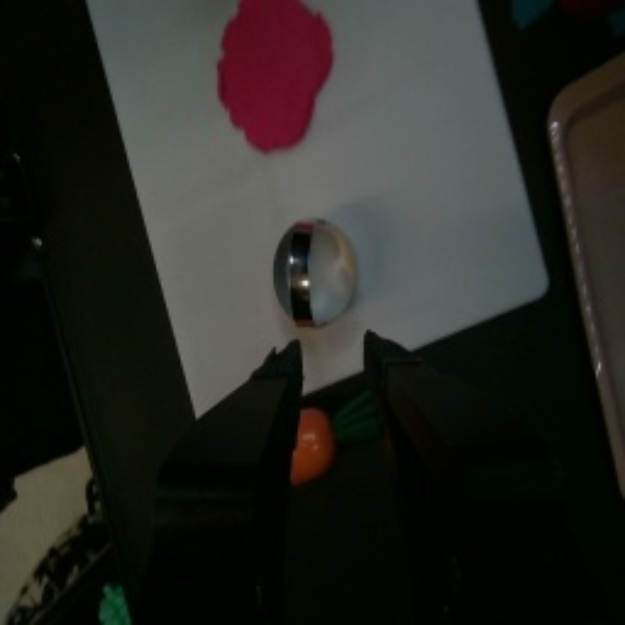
From the viewpoint of this shot, is the surface at <64, 47> under 150 mm away?
=> No
Is the surface at <609, 64> more distant from the camera than 500 mm?
=> No
Along the viewing direction, how far away is the surface at <113, 323>?
=> The camera is 312 mm from the surface at <113, 323>.
Could you tell me how far apart the surface at <113, 323> and the surface at <323, 201> really are?
=> I get 188 mm.
